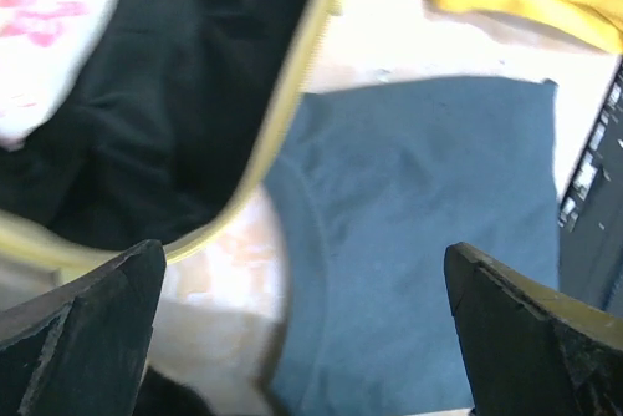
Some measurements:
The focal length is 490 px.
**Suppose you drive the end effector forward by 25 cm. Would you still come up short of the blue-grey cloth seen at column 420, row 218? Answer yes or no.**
no

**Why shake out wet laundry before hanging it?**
To reduce wrinkles

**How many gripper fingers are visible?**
There are two gripper fingers visible.

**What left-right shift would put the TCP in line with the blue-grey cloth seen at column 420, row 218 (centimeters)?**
7.9 cm to the right

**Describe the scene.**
A blue-grey cloth lies on a light surface, seen between two dark gripper fingers. To the left is a dark-lined container with a pale yellowish rim, with something white and pink at the upper left. A bit of yellow material shows at the top right, and a dark strip with white markings runs along the right edge.

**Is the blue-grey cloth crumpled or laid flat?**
Mostly laid flat

